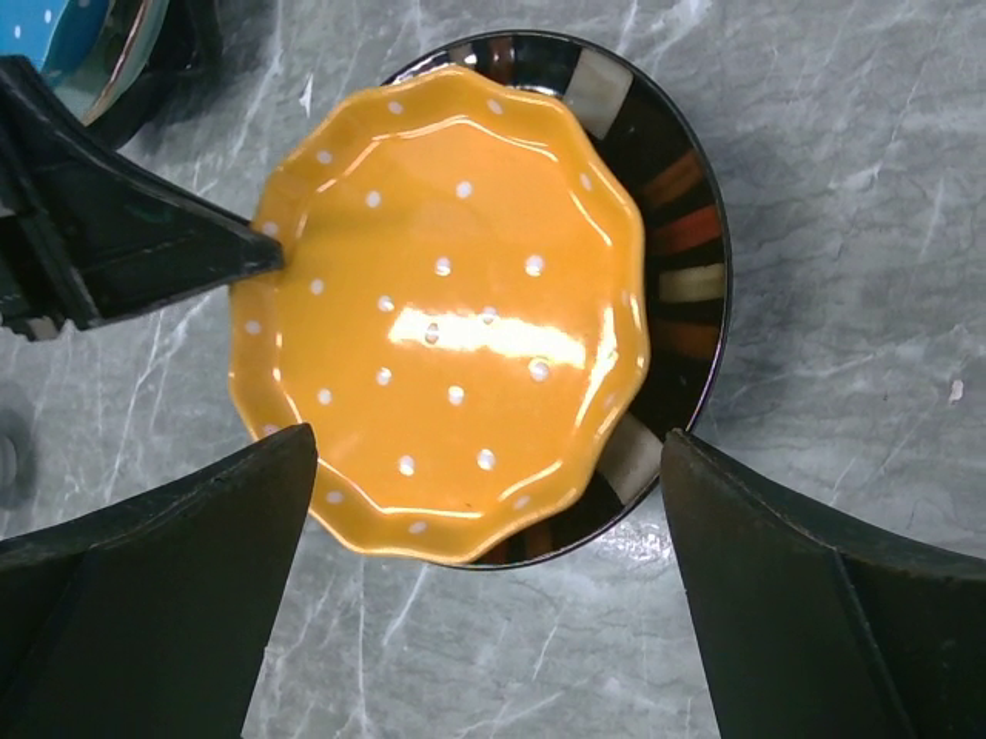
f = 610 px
Q: how far are the fingertips from the dark striped plate located at <641, 137>? I need it in inches. Digits only. 5.4
distance left right from fingers to the orange plate located at <450, 319>? I need it in inches. Digits only. Use signs: + is right. -0.7
Along the tool's pointing axis, how far past the tip is the orange plate located at <450, 319>? I need it in inches. Digits only. 3.7
